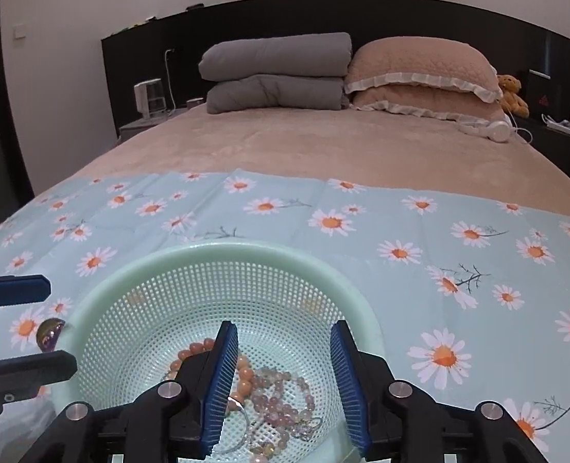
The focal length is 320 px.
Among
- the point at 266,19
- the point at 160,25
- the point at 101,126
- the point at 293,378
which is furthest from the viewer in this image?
the point at 101,126

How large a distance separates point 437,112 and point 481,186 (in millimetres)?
737

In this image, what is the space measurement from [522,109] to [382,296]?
148.5 cm

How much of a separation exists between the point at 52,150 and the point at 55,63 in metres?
0.570

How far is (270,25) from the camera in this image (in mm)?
1416

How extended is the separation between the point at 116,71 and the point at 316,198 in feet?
6.726

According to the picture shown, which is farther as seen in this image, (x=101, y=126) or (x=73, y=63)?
(x=101, y=126)

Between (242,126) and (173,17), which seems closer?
(242,126)

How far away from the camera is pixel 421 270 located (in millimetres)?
324

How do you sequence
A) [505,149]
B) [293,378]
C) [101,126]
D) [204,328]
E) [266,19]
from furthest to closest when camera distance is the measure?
[101,126] > [266,19] > [505,149] > [204,328] > [293,378]

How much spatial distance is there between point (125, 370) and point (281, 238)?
236mm

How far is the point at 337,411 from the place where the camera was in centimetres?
19.4

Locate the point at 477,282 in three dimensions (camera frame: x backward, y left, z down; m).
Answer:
(-0.302, -0.214, 0.053)

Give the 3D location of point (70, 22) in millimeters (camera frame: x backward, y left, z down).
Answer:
(-1358, 1365, -1387)

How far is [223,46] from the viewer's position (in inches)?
46.85

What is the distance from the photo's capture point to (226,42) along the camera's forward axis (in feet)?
3.962

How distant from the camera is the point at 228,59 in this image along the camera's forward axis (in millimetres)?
1174

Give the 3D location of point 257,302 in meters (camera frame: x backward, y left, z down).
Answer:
(-0.271, 0.024, 0.062)

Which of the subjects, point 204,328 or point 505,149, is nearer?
point 204,328

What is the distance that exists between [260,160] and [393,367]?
0.525m

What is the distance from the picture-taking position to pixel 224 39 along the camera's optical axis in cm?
150.7

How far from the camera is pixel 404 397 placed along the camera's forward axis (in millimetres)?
70

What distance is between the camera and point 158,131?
1.051m
